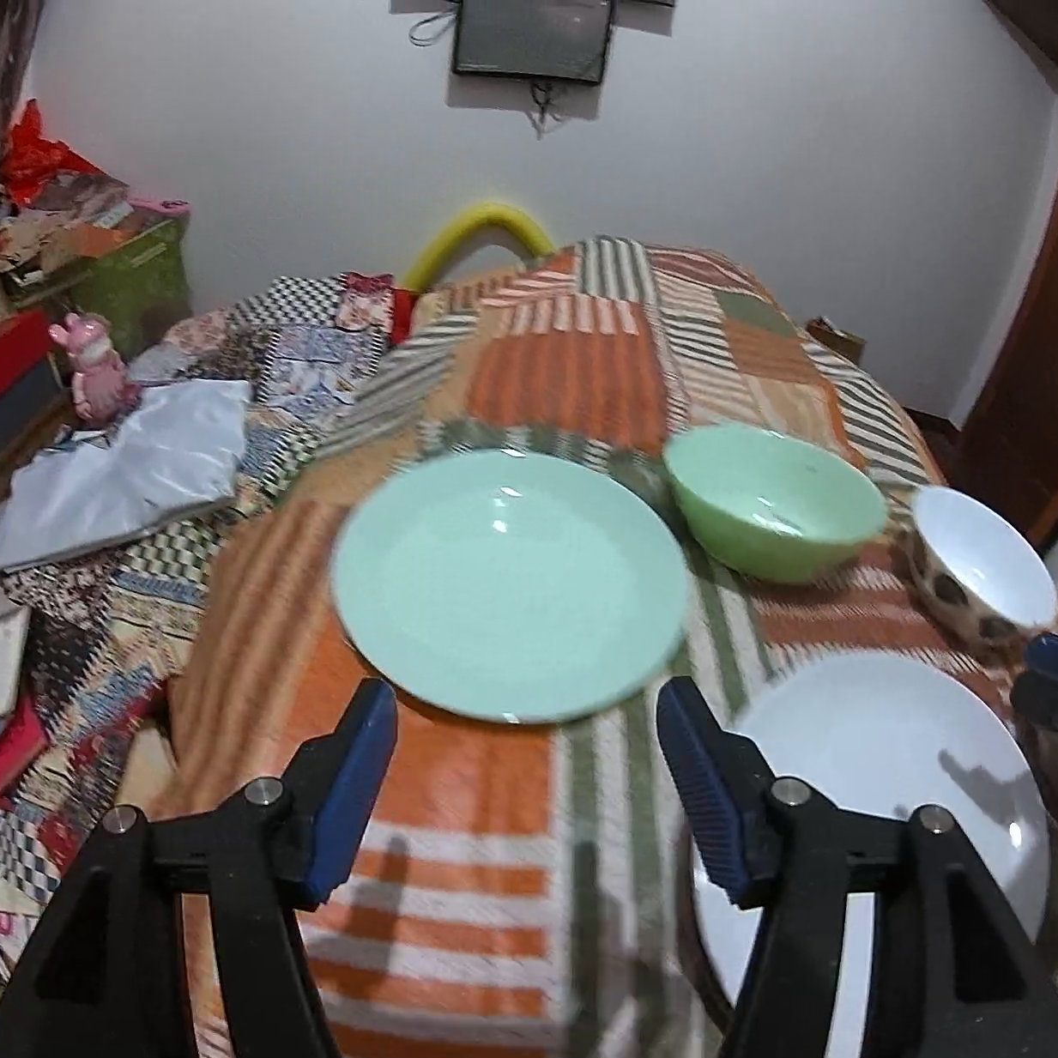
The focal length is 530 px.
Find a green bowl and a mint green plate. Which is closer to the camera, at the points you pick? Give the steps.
Green bowl: at (774, 505), depth ≈ 34.4 cm
Mint green plate: at (511, 586), depth ≈ 27.5 cm
Compare the depths: 27.5 < 34.4
Closer to the camera: mint green plate
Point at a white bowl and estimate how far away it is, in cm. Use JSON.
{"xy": [964, 544], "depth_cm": 31.4}
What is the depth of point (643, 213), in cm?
131.3
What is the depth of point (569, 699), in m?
0.220
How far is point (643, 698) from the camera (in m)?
0.229
